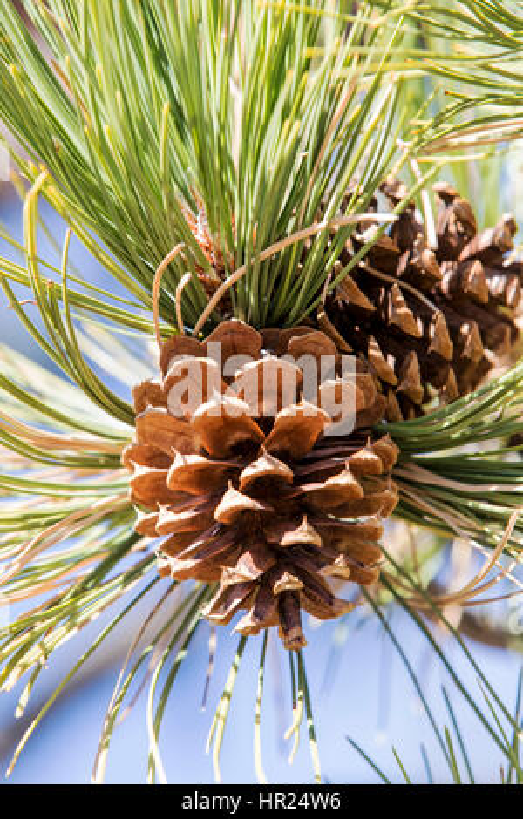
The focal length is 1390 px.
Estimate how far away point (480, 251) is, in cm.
42.9
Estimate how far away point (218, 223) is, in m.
0.383
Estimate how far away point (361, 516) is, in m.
0.381
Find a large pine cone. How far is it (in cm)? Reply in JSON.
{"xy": [262, 483], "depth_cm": 37.8}
